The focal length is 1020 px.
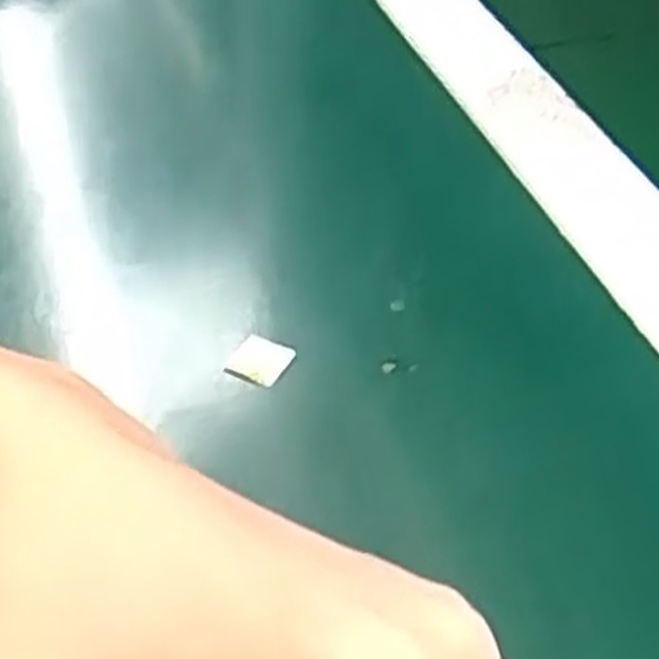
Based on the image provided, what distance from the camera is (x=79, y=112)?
1.405 feet

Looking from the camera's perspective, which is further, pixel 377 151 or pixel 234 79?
pixel 234 79

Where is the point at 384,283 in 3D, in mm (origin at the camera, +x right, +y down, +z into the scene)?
(17, -14, 312)

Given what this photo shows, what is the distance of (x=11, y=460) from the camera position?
0.19 metres

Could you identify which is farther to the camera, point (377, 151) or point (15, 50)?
point (15, 50)

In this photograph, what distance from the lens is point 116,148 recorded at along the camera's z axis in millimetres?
421

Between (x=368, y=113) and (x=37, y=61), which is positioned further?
(x=37, y=61)

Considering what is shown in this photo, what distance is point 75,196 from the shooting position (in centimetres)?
41.4

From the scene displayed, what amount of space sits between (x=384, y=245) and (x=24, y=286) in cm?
11.4

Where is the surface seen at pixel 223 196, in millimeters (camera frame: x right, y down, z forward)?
(-40, -50, 382)

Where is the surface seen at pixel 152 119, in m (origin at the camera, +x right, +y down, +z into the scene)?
(-0.073, -0.087, 0.419)

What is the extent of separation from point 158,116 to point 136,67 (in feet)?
0.10

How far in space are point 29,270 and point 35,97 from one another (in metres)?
0.14

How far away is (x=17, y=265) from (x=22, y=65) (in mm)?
155

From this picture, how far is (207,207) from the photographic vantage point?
1.258 feet

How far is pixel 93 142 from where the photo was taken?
1.395 ft

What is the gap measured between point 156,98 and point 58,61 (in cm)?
5.5

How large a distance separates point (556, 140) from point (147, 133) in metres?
0.16

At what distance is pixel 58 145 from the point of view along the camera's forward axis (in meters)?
0.42

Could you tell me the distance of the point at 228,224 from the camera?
0.37 m

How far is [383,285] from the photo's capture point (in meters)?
0.31
